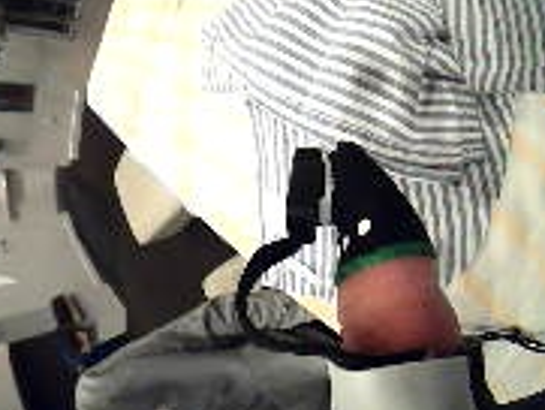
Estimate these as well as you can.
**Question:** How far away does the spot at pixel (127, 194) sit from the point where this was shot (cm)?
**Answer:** 104.1

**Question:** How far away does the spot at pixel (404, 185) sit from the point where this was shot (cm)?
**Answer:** 19.5

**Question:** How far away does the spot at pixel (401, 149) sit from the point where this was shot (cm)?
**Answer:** 17.6

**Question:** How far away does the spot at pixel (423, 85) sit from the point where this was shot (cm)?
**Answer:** 15.6

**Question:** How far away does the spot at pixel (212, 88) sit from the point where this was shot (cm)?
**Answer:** 28.7

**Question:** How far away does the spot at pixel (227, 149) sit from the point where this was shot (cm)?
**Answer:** 29.6

